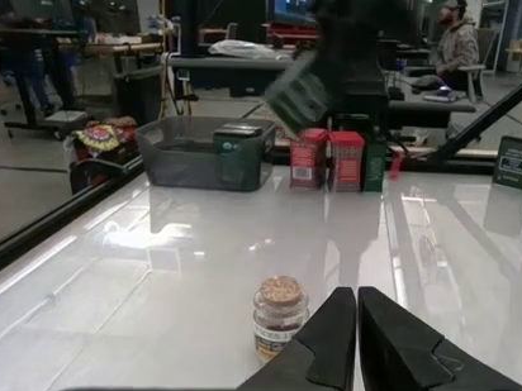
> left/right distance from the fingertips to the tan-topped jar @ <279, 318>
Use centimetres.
3.7 left
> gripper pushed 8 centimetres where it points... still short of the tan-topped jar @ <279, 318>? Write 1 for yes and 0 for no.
1
